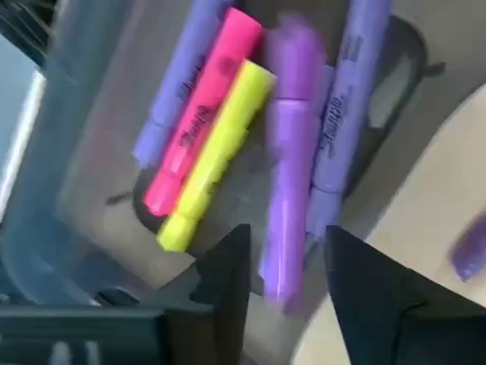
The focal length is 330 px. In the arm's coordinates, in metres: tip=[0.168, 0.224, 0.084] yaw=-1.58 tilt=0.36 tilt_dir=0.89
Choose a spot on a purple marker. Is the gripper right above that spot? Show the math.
Purple marker: at (204, 23)
Spot straight below the gripper: (318, 208)
Offset right in the image ≈ -0.060 m
Offset up in the image ≈ 0.094 m
Image right, in the arm's axes = (cos(yaw), sin(yaw)) = (cos(-1.58), sin(-1.58)) = (-0.009, -1.000)
Image up, in the arm's axes = (-sin(yaw), cos(yaw)) = (1.000, -0.009)
Move = offset right * image right + offset up * image up = -0.060 * (-0.009, -1.000) + 0.094 * (1.000, -0.009) = (0.095, 0.059) m
Goal = tip + move = (0.168, 0.224) + (0.095, 0.059) = (0.263, 0.283) m
Distance to move = sqrt(0.095^2 + 0.059^2) = 0.112 m
Lined up (within 0.02 m)? 0.112 >= 0.02, so no
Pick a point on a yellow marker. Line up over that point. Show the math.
Yellow marker: at (255, 80)
Spot straight below the gripper: (318, 208)
Offset right in the image ≈ -0.032 m
Offset up in the image ≈ 0.065 m
Image right, in the arm's axes = (cos(yaw), sin(yaw)) = (cos(-1.58), sin(-1.58)) = (-0.009, -1.000)
Image up, in the arm's axes = (-sin(yaw), cos(yaw)) = (1.000, -0.009)
Move = offset right * image right + offset up * image up = -0.032 * (-0.009, -1.000) + 0.065 * (1.000, -0.009) = (0.065, 0.031) m
Goal = tip + move = (0.168, 0.224) + (0.065, 0.031) = (0.233, 0.255) m
Distance to move = sqrt(0.065^2 + 0.031^2) = 0.072 m
Lined up already (within 0.02 m)? 0.072 >= 0.02, so no
